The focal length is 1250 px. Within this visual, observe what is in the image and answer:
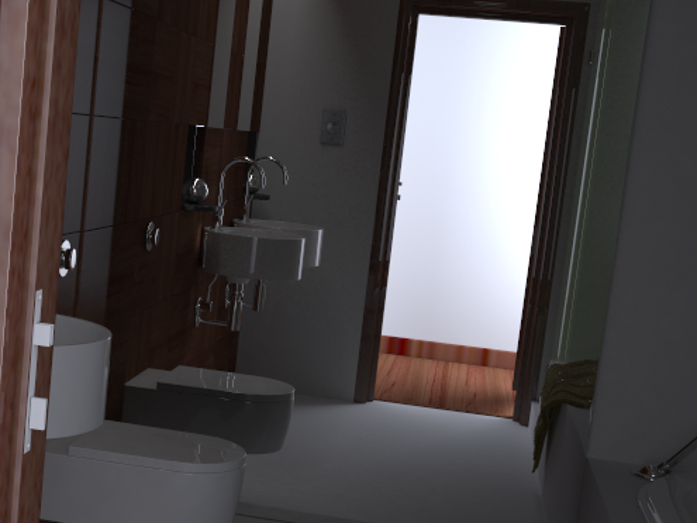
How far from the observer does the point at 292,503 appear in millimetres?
3704

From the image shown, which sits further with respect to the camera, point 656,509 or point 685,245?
point 685,245

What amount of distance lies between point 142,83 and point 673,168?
1509mm

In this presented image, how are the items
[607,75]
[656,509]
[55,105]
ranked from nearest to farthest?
[55,105] → [656,509] → [607,75]

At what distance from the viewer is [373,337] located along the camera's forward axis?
3638mm

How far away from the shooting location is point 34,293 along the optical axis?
989 millimetres

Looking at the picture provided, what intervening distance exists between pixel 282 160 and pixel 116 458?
40.4 inches

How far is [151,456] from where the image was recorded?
3110 mm

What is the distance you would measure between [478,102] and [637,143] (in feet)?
1.46

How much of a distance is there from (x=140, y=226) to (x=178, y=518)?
0.97m

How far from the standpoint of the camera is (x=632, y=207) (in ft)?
11.7

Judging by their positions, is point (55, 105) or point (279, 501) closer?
point (55, 105)

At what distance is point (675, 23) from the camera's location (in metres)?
3.51

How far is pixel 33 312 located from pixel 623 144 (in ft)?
9.02

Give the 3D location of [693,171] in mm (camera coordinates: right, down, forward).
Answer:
(930, -242, 3540)

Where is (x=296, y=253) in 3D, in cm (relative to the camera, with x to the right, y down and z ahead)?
(-15, -2, 364)

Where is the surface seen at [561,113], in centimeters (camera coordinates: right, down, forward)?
(58, -40, 354)

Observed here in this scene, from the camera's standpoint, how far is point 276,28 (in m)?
3.59

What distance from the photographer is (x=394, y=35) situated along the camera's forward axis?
11.7ft

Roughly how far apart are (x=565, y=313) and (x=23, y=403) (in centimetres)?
273

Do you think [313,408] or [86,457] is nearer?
[86,457]

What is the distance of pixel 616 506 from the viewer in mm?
3131

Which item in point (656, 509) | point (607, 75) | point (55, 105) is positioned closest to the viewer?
point (55, 105)
